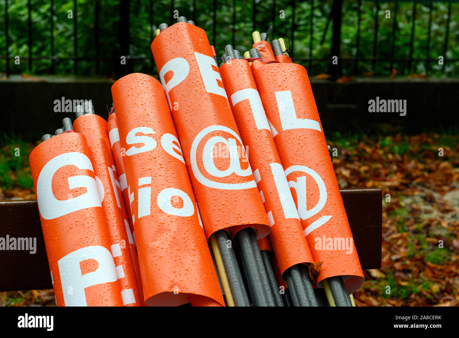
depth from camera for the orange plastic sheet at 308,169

Roughly 6.3 ft

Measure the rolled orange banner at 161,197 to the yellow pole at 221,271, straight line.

Roughly 0.8 ft

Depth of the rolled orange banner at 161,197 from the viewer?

Roughly 5.7 ft

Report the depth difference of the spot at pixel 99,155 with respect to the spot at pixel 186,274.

Roughly 1.0 ft

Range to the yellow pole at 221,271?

Roughly 5.7 ft

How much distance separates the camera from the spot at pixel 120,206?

Roughly 6.2 ft

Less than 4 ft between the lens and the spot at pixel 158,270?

No

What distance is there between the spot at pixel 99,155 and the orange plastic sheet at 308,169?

Roughly 1.9 ft

